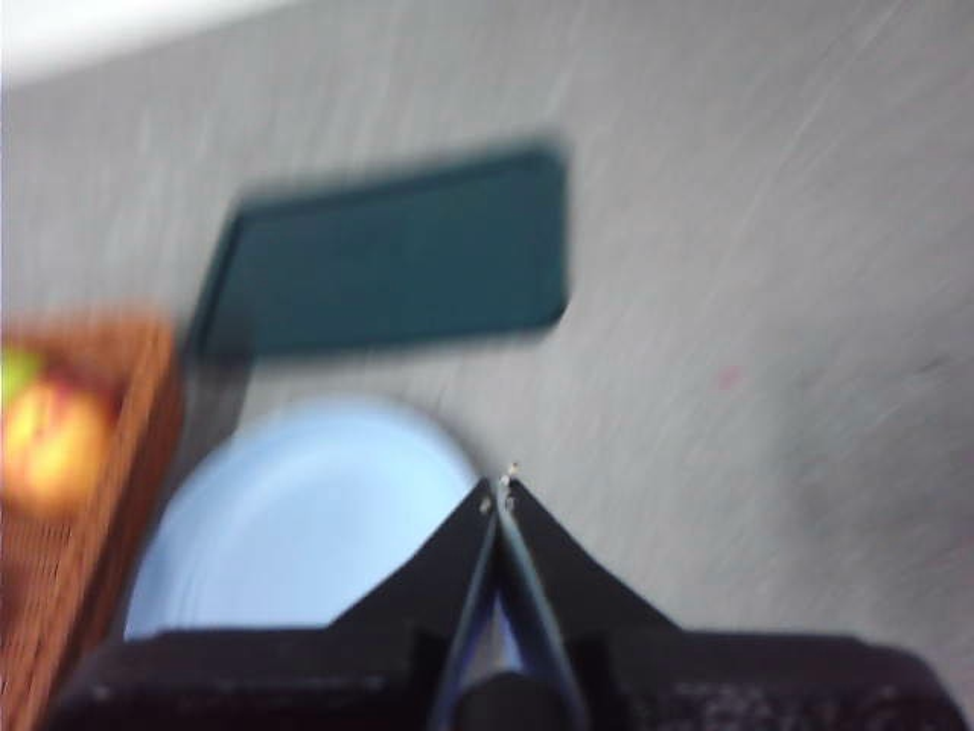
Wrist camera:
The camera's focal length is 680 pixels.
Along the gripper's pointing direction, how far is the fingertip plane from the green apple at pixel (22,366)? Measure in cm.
Approx. 29.3 cm.
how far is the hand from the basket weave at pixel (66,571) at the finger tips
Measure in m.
0.312 m away.
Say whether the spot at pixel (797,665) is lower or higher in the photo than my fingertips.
The spot at pixel (797,665) is lower in the photo.
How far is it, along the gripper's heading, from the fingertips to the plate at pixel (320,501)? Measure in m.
0.220 m.
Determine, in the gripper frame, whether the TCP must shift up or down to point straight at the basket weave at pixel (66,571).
It's down in the gripper's frame.
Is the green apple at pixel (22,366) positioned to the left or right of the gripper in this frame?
The green apple at pixel (22,366)? left.
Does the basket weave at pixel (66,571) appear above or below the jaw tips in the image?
In the image, the basket weave at pixel (66,571) is below the jaw tips.
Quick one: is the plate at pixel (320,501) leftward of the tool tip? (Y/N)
Y.
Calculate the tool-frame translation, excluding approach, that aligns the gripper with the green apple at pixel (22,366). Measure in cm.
It's 30.2 cm to the left and 8.7 cm down in the gripper's frame.
